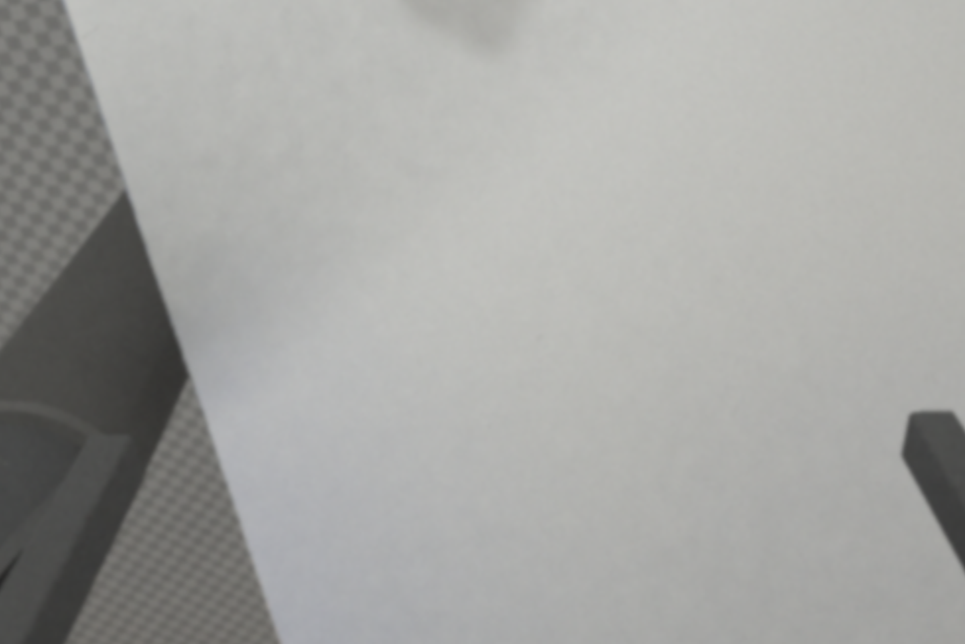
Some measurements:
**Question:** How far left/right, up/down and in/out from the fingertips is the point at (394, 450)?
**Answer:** 5.5 cm left, 22.6 cm down and 25.6 cm forward in the gripper frame.

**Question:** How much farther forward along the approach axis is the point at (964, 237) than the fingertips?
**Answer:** 25.9 cm from the fingertips.

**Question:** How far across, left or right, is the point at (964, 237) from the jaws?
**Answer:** It's 19.6 cm right.

